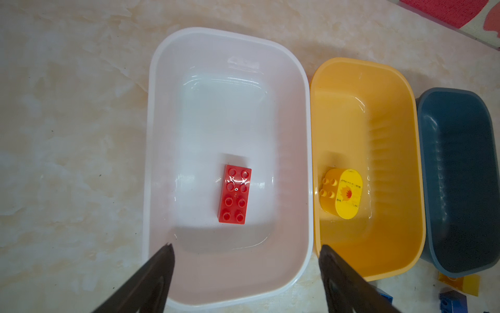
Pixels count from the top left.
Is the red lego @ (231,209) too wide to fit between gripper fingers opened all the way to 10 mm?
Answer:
yes
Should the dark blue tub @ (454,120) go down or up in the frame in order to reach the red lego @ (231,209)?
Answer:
down
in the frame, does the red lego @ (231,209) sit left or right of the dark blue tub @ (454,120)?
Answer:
left
